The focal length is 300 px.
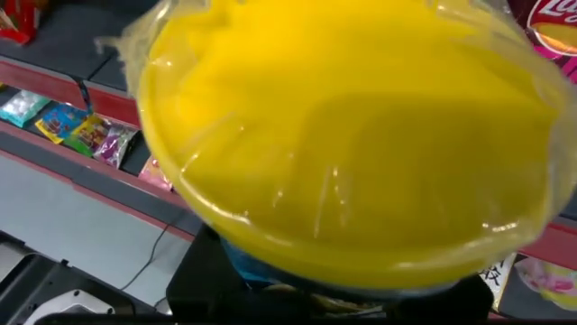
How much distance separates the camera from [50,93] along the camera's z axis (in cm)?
43.2

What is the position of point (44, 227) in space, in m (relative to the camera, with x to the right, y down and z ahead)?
(-1.100, 0.294, 1.345)

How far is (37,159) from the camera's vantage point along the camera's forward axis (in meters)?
1.38

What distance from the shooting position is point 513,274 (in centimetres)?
58.5

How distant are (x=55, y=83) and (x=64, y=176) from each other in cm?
114.8

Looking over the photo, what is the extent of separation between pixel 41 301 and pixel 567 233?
61.2 cm

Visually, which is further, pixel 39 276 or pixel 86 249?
pixel 86 249

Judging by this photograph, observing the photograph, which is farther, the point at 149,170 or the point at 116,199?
the point at 116,199

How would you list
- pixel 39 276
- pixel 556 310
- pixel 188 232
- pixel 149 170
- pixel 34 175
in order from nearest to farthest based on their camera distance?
pixel 39 276, pixel 556 310, pixel 149 170, pixel 188 232, pixel 34 175

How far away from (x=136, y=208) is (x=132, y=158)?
454 millimetres

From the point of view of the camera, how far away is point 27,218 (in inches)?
53.94

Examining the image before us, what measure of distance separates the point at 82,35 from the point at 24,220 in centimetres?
136.3

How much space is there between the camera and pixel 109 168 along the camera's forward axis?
2.793ft

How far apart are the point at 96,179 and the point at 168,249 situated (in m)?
0.45

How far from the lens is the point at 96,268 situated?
124.9 centimetres

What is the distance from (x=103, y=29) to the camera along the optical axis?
1.487 ft

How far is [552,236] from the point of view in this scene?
0.24m

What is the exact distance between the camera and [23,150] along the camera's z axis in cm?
141.5

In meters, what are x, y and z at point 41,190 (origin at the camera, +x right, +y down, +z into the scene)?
(-1.173, 0.132, 1.417)

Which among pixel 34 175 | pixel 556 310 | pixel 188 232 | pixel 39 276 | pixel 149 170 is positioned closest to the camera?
pixel 39 276

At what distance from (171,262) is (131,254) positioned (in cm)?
19.4

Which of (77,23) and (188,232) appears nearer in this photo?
(77,23)

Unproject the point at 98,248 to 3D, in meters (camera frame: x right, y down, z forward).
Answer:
(-0.813, 0.371, 1.280)
